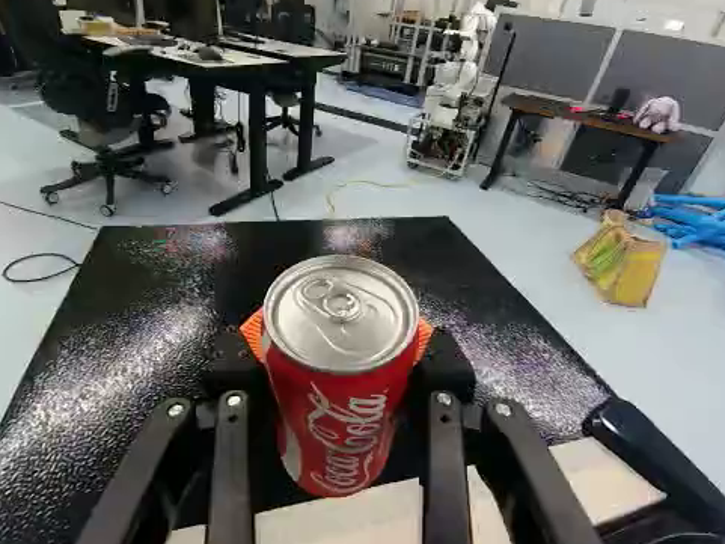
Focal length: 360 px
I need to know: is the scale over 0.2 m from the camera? I'd need a view that shows the scale, and this one doesn't.
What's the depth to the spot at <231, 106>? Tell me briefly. Close to 3.722 m.
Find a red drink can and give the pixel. <344, 421>
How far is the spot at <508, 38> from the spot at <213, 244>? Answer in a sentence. I get 3.242 m.
